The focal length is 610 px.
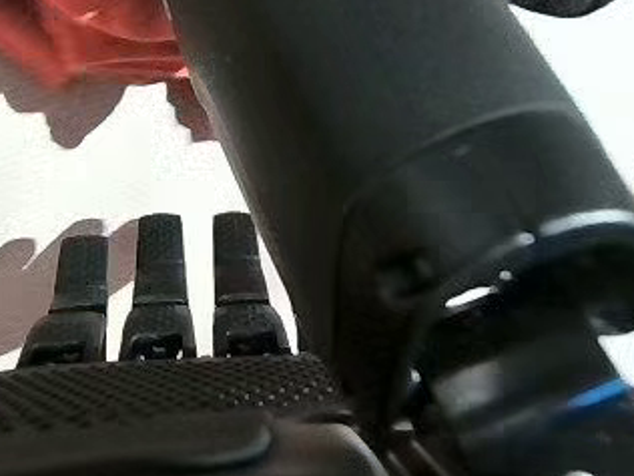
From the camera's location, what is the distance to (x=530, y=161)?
53 mm

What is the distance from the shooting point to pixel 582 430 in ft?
0.182

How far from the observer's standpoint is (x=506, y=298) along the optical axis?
60 mm

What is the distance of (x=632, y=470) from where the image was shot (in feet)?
0.186

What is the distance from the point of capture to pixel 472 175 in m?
0.052

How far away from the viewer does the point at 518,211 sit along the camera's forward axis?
51 mm

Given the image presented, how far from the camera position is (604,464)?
2.20 inches
